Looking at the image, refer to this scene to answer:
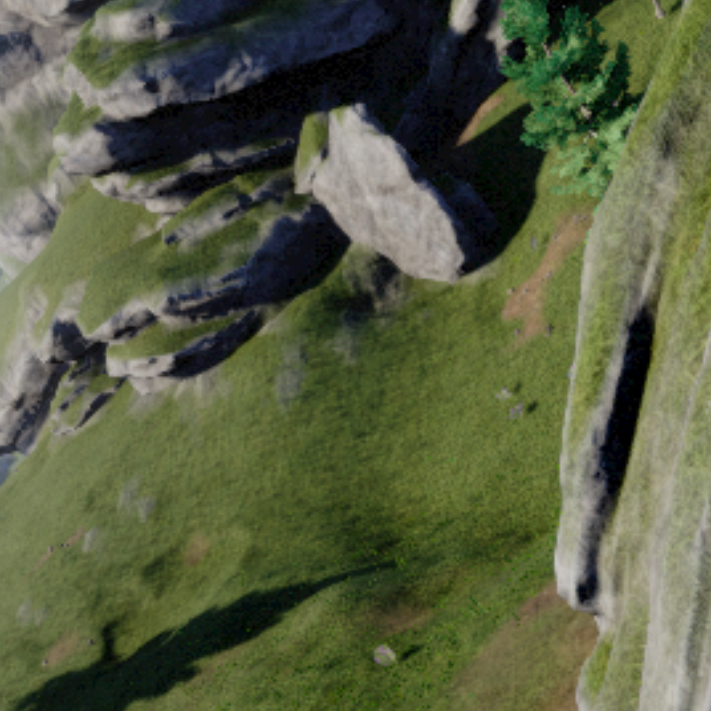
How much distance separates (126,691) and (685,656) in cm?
2676

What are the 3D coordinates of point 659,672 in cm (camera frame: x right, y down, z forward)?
(280, 299, 797)

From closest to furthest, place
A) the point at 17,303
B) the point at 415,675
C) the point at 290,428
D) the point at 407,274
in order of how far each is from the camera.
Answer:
the point at 415,675
the point at 290,428
the point at 407,274
the point at 17,303

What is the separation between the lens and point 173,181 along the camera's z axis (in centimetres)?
4710

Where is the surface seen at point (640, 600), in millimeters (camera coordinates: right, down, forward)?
(2909, 2584, 8934)

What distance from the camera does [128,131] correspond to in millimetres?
45713

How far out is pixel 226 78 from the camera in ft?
141

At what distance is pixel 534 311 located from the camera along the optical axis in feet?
116

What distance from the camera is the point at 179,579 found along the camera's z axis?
3551 cm

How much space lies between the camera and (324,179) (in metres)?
43.6

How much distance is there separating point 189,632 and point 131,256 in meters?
25.0

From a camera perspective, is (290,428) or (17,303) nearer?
(290,428)

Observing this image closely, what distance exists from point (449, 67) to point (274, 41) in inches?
350

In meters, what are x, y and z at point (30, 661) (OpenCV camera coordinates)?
(-14.61, 13.73, 35.24)

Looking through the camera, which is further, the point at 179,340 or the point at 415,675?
the point at 179,340

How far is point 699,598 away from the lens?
751cm

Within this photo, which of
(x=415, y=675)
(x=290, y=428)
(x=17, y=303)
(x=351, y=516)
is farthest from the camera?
(x=17, y=303)

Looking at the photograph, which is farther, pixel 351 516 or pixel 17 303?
pixel 17 303

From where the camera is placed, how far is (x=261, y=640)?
27.8m

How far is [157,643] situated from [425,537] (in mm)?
11555

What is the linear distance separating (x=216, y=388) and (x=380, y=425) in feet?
35.1

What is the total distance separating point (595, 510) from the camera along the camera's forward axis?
30.5ft

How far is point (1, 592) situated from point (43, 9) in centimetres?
4404
